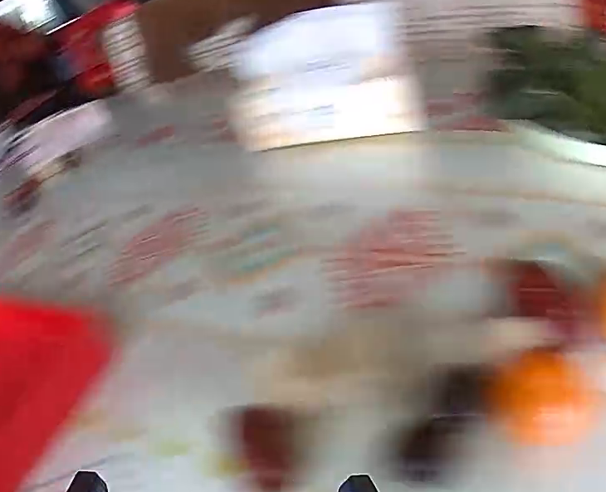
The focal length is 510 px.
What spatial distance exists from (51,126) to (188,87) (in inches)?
12.93

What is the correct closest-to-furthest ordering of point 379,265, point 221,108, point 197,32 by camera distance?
point 379,265, point 221,108, point 197,32

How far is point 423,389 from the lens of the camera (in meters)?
0.214

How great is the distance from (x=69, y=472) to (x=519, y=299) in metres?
0.235

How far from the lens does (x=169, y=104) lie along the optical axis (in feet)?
2.250

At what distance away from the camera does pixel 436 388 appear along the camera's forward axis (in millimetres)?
190

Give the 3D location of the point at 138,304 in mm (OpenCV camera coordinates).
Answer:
(-107, 37, 320)

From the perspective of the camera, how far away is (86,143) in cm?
66.8

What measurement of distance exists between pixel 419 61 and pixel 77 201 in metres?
0.408

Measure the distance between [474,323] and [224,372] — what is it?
12.8cm

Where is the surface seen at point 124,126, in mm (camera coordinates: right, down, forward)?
(-240, -175, 671)

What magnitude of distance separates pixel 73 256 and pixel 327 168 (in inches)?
8.80

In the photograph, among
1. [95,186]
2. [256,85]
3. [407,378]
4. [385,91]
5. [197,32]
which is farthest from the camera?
[197,32]

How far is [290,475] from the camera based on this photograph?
0.639ft

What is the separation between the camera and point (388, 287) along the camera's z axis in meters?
0.271

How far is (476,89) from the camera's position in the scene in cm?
45.5

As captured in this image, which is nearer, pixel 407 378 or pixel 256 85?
pixel 407 378

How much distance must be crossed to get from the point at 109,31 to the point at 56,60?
2854mm

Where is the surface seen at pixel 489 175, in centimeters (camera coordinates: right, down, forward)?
(12.8, -5.2, 33.5)

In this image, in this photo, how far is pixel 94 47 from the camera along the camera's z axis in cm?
258.9

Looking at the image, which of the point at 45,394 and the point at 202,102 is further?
the point at 202,102

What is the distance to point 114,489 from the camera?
20.7 cm

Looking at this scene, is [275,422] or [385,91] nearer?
[275,422]
